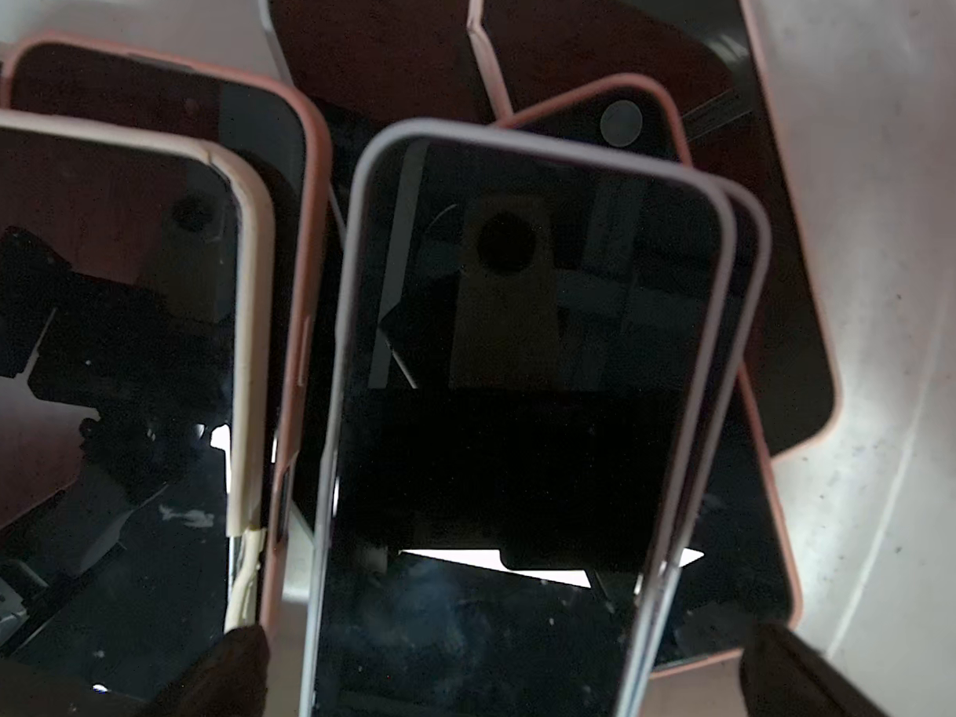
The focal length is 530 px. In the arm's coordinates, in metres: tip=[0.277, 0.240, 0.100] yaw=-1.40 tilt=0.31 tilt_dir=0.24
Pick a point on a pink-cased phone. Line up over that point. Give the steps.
Pink-cased phone: pixel (127, 65)
Spot straight below the gripper: (504, 573)
Gap right in the image ≈ -0.084 m
Gap up in the image ≈ 0.107 m
Image right, in the arm's axes = (cos(yaw), sin(yaw)) = (cos(-1.40), sin(-1.40)) = (0.170, -0.985)
Image up, in the arm's axes = (-sin(yaw), cos(yaw)) = (0.985, 0.170)
Move = gap right · image right + gap up · image up = -0.084 · (0.170, -0.985) + 0.107 · (0.985, 0.170) = (0.091, 0.101) m
Target = tip + move = (0.277, 0.240) + (0.091, 0.101) = (0.368, 0.341) m
Length of the move = √(0.091² + 0.101²) = 0.136 m
Lined up to begin with (within 0.02 m)? 0.136 ≥ 0.02, so no
